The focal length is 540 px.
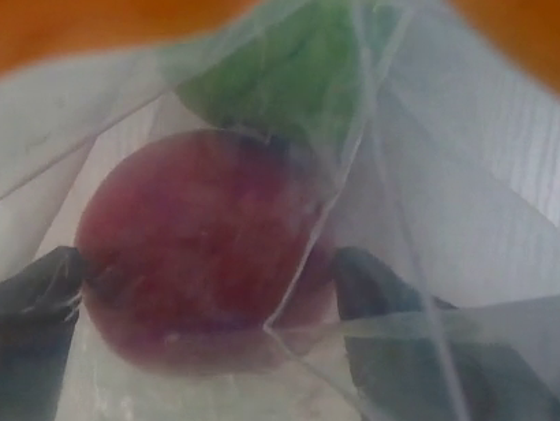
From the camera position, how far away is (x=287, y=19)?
179 mm

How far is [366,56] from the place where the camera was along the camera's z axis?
17.8 centimetres

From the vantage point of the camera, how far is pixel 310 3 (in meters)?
0.178

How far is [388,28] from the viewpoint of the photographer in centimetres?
17.6

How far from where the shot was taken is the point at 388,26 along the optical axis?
176 mm

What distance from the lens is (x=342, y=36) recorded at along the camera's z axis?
7.00 inches
